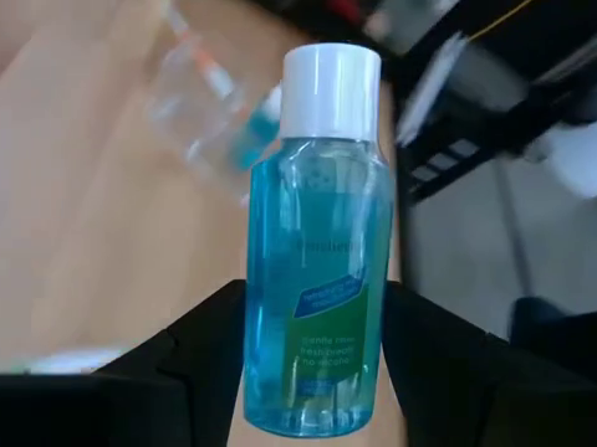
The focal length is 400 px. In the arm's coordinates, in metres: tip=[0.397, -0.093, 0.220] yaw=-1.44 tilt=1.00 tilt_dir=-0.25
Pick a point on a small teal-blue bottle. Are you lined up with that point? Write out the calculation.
Small teal-blue bottle: at (321, 184)
Going straight down, the gripper lands at: (310, 297)
Gap right in the picture ~ -0.015 m (as if seen from straight overhead; perspective puts the point's pixel right of the landing spot)
Gap up in the picture ~ 0.014 m
Picture right, in the arm's axes = (cos(yaw), sin(yaw)) = (cos(-1.44), sin(-1.44)) = (0.130, -0.991)
Picture up, in the arm's axes = (-sin(yaw), cos(yaw)) = (0.991, 0.130)
Move = gap right * picture right + gap up * picture up = -0.015 * (0.130, -0.991) + 0.014 * (0.991, 0.130) = (0.012, 0.017) m
Goal = tip + move = (0.397, -0.093) + (0.012, 0.017) = (0.409, -0.076) m
Length of the move = sqrt(0.012**2 + 0.017**2) = 0.021 m
Lined up (within 0.02 m)? 0.021 >= 0.02, so no
